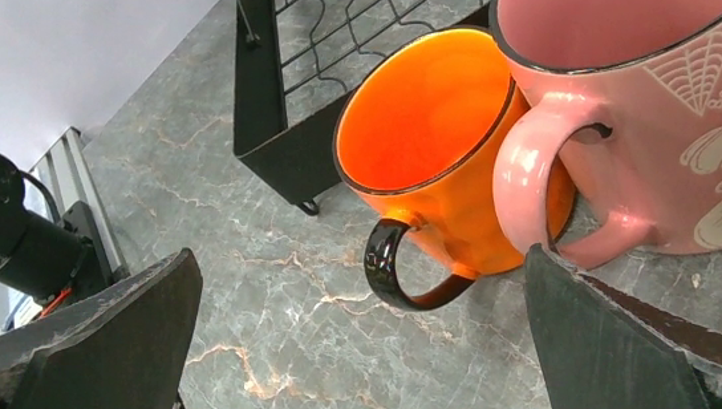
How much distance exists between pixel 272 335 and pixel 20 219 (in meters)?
0.250

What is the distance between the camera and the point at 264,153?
1.109 ft

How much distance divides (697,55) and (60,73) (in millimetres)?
756

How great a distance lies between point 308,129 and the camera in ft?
1.069

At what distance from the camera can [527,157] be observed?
16.2cm

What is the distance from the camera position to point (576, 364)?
112 mm

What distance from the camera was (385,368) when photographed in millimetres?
285

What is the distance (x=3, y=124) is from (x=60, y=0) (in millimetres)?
171

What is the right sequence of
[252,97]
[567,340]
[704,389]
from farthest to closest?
[252,97] → [567,340] → [704,389]

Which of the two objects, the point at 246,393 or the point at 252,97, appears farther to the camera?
the point at 252,97

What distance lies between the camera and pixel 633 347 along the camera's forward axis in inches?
3.47

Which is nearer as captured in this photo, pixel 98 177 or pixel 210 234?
pixel 210 234

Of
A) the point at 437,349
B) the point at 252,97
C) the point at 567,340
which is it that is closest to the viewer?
the point at 567,340

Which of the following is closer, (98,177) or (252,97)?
(252,97)

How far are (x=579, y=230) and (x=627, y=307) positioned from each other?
0.172 meters

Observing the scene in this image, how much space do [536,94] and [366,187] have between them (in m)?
0.080

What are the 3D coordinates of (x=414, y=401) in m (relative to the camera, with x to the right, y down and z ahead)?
(0.025, 0.091, 0.267)

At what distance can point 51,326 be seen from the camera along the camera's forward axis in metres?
0.094

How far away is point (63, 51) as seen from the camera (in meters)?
0.716

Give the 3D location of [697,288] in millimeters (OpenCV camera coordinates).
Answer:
(132, 33, 223)

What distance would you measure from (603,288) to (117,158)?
0.597 meters

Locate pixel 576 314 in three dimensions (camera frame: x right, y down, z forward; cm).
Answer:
(4.2, 2.1, 11.2)

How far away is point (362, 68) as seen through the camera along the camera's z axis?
43.8 centimetres
